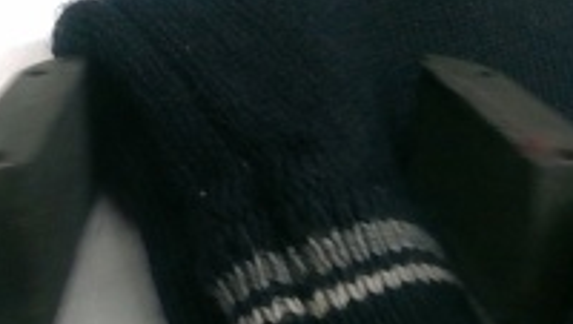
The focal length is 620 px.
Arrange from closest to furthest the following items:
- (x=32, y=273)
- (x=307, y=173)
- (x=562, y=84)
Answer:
1. (x=32, y=273)
2. (x=307, y=173)
3. (x=562, y=84)

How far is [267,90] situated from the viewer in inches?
4.05

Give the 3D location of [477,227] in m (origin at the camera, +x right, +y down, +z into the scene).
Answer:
(0.027, 0.009, 0.091)

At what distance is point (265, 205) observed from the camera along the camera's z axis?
9.3 centimetres

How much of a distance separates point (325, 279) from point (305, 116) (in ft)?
0.091

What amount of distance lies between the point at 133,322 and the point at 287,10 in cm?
7.1

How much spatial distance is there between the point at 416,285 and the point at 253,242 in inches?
0.92

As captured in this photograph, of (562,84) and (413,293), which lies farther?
(562,84)

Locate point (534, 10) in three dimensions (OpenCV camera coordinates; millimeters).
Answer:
(59, -37, 155)

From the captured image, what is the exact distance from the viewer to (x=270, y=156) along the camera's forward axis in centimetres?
9.6

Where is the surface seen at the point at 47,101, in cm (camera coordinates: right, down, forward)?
(-3.4, -0.9, 8.6)

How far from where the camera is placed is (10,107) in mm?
84

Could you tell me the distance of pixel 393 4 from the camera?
139mm

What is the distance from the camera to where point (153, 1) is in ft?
0.352

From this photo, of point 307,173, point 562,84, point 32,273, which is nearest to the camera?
point 32,273

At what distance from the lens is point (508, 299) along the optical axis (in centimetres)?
8.5

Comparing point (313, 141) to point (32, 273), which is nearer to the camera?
point (32, 273)

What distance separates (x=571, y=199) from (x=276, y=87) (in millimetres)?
47

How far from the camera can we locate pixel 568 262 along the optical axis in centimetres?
8.2

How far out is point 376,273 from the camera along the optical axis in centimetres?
8.8

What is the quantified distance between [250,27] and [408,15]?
4.7cm

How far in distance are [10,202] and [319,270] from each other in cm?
4.2
